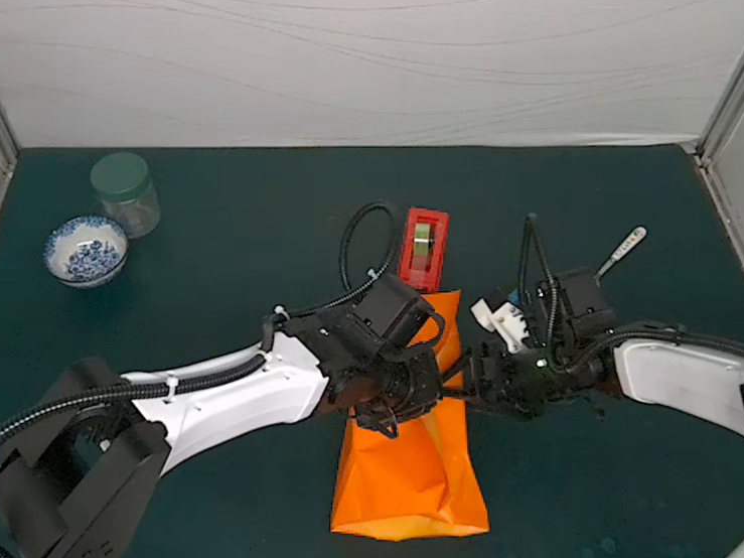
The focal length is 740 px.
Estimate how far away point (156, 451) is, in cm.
45.8
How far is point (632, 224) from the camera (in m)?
1.14
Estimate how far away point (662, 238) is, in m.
1.12
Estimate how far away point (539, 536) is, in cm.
85.6
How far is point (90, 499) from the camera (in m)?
0.46
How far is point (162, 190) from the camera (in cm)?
111.7
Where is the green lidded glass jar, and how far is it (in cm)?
(124, 182), 105.5 cm
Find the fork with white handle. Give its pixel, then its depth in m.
(639, 233), 1.126 m
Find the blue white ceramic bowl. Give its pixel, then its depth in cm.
(85, 251), 109.4 cm
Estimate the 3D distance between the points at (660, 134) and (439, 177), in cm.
40.3
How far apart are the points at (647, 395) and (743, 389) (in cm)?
15.2
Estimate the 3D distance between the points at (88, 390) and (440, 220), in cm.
67.0
